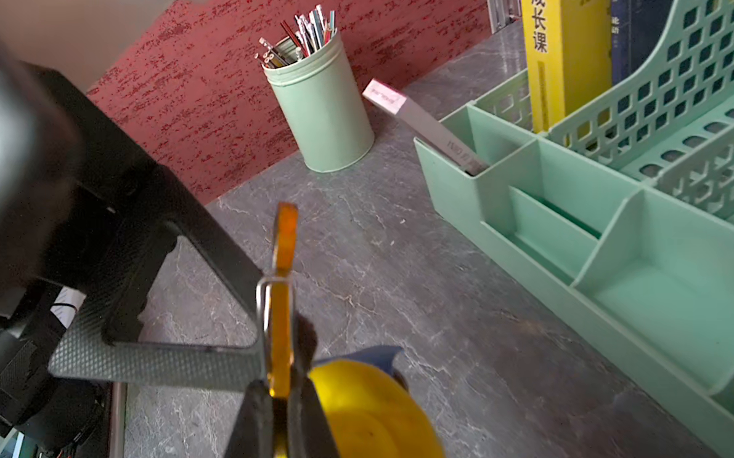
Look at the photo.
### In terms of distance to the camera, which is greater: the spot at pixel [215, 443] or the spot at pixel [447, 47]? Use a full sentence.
Of the spot at pixel [215, 443] and the spot at pixel [447, 47], the more distant from the viewpoint is the spot at pixel [447, 47].

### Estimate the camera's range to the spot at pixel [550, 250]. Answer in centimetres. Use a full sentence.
The camera sees the spot at pixel [550, 250] at a depth of 37.5 cm.

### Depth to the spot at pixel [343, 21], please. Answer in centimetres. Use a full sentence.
From the lens, the spot at pixel [343, 21] is about 62.5 cm away.

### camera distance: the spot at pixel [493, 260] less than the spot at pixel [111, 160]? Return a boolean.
false

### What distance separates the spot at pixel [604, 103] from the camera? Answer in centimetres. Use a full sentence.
Judging by eye, the spot at pixel [604, 103] is 37.7 cm from the camera.

